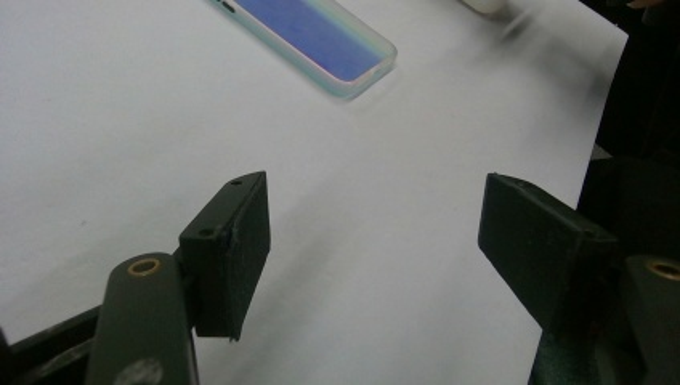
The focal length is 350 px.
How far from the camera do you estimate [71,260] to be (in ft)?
0.42

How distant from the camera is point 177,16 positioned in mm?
212

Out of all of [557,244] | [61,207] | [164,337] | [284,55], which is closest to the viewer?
[164,337]

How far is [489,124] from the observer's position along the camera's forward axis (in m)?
0.26

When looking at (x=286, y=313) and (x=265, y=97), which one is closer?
(x=286, y=313)

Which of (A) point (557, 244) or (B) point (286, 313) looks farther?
(B) point (286, 313)

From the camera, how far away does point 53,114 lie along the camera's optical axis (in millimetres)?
154

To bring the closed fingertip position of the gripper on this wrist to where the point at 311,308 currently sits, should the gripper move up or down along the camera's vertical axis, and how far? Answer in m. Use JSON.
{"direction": "down", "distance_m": 0.047}

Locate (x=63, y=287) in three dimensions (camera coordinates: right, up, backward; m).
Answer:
(-0.098, -0.034, -0.122)

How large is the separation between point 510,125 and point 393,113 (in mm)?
101

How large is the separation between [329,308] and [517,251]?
85mm

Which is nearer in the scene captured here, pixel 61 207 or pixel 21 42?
pixel 61 207

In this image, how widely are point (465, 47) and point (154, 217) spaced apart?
280mm

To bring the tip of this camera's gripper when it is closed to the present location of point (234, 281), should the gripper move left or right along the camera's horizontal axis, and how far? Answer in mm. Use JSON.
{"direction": "left", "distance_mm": 32}

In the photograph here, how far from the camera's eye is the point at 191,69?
193mm

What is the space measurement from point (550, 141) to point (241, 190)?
0.857ft

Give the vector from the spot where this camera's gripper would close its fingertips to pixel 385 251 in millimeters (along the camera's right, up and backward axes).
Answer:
(13, -27, -61)

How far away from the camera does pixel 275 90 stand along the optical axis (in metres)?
0.20

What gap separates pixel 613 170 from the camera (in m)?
0.28

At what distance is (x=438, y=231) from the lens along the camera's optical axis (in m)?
0.19

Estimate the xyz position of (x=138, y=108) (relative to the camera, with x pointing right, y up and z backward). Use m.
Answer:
(-0.099, 0.041, -0.170)

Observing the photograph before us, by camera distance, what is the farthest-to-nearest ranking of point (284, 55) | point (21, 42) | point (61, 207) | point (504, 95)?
point (504, 95)
point (284, 55)
point (21, 42)
point (61, 207)

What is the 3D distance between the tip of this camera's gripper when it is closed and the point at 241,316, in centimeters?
5.3

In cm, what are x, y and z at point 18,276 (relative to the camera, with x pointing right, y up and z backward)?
(-11.1, -2.9, -12.0)

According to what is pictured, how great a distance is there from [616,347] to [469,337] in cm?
10.5

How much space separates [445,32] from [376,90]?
12.1 centimetres

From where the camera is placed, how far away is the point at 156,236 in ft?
0.46
